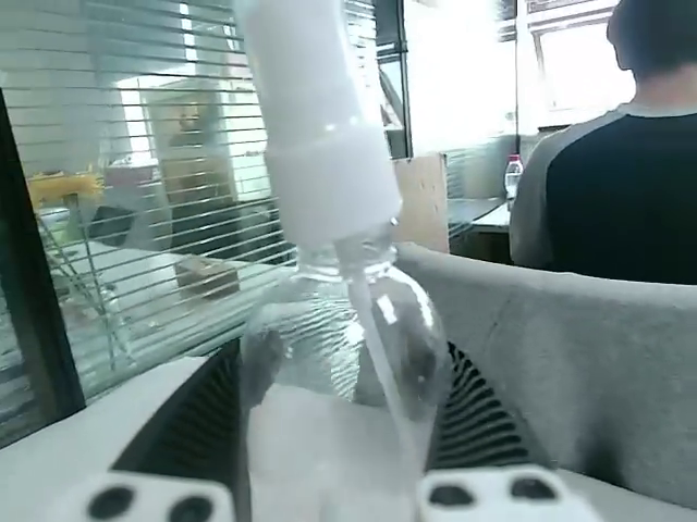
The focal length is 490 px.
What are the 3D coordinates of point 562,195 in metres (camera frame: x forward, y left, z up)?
(0.720, -0.298, 0.097)

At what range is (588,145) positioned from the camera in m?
0.692

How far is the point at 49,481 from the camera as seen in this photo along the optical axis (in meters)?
0.484

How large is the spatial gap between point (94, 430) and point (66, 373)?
164mm

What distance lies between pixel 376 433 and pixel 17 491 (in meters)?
0.538

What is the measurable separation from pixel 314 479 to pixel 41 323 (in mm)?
717

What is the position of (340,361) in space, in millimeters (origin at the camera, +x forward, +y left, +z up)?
(93, 3, -19)

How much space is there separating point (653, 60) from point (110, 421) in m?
0.826

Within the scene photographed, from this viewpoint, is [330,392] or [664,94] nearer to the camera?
[330,392]

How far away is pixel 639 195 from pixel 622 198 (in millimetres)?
21

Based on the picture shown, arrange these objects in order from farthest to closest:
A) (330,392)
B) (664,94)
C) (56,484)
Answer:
(664,94), (56,484), (330,392)

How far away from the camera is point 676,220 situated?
0.643 metres

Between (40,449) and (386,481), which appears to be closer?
(386,481)

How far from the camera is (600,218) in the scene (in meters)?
0.696

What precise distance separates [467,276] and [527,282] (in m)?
0.059

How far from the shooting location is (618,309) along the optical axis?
387 mm

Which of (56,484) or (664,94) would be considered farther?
(664,94)

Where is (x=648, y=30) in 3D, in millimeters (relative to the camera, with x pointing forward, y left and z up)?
(648, -383, 305)

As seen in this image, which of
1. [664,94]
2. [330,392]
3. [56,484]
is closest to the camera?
[330,392]

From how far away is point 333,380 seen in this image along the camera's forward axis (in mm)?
92

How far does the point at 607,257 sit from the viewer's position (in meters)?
0.709

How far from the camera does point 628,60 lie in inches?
26.95

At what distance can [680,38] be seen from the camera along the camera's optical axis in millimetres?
630
